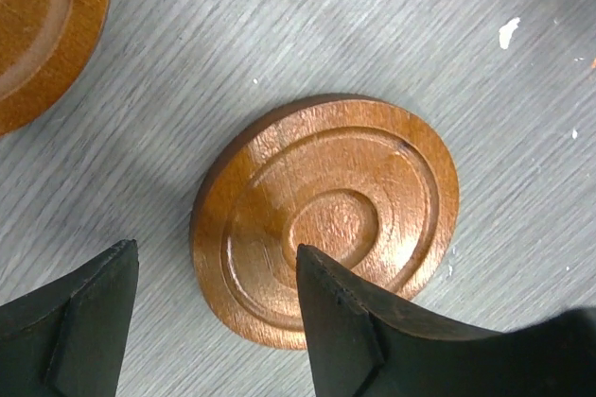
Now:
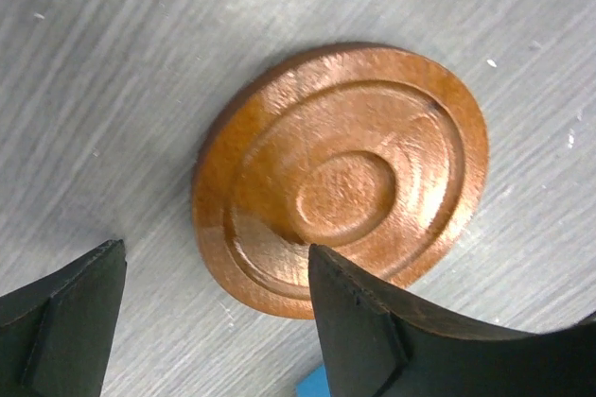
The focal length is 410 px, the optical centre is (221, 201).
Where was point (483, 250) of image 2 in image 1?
hidden
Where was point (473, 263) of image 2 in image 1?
hidden
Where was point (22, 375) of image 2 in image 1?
on the gripper
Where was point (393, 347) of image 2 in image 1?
on the gripper
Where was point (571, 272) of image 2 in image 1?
hidden
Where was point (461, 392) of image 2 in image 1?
on the gripper
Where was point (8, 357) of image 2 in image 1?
on the gripper
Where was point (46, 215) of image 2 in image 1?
out of view
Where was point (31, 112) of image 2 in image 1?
out of view
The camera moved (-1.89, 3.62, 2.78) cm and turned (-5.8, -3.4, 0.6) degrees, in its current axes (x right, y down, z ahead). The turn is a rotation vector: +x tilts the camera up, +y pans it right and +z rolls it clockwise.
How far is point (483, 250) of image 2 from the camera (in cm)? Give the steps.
Match in image 1: hidden, so can't triangulate
Estimated depth ≈ 18.4 cm
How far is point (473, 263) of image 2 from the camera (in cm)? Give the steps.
Match in image 1: hidden, so can't triangulate
Estimated depth ≈ 18.8 cm
